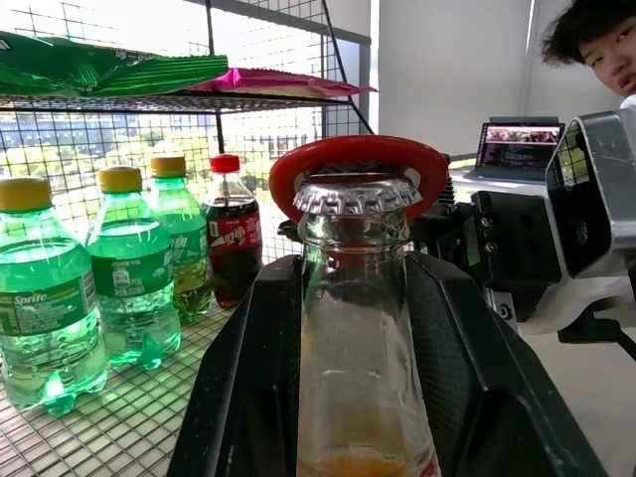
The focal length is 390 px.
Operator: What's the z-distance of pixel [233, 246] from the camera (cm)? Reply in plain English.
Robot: Pixel [233, 246] sits about 39.1 cm away.
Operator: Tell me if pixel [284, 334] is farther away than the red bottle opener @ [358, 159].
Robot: no
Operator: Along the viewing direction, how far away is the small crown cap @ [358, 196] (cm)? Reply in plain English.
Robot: I'd say 8.4 cm.
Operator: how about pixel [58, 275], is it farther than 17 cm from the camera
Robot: yes
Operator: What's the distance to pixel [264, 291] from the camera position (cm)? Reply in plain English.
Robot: The depth is 8.6 cm.
